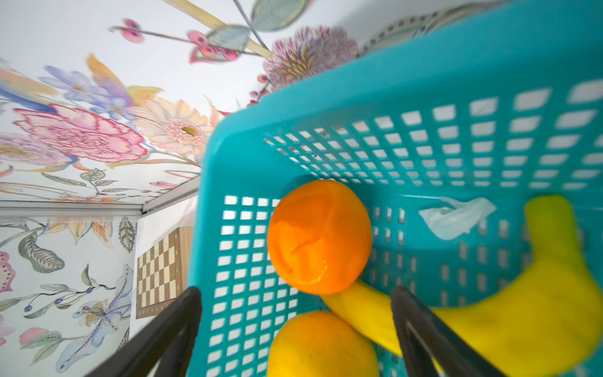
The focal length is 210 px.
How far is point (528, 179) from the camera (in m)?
0.101
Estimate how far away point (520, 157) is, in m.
0.088
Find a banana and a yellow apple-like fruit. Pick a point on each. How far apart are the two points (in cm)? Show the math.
Banana: at (522, 310), depth ≈ 9.5 cm
Yellow apple-like fruit: at (321, 346), depth ≈ 12.9 cm
Gap in the image plane ≈ 9.5 cm
Depth gap = 12.9 - 9.5 = 3.4 cm
Straight-line distance = √(gap in the image plane² + depth gap²) = √(9.5² + 3.4²) = 10.1 cm
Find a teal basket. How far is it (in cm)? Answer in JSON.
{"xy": [391, 82], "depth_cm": 7.3}
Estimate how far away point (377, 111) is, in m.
0.084
